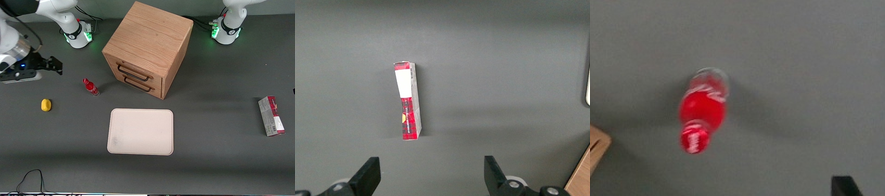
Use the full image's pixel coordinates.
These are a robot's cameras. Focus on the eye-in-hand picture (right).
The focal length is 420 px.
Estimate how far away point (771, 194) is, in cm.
61.6
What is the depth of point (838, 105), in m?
0.589
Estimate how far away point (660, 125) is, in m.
0.597
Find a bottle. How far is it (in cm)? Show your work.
Location: (700, 111)
Opposite edges: (678, 109), (726, 114)
Apparent span = sqrt((726 - 678)**2 + (114 - 109)**2) = 48 px
True span ~ 5.5 cm
Distance = focal length * true span / apparent span = 420 * 5.5 / 48 = 48.1 cm
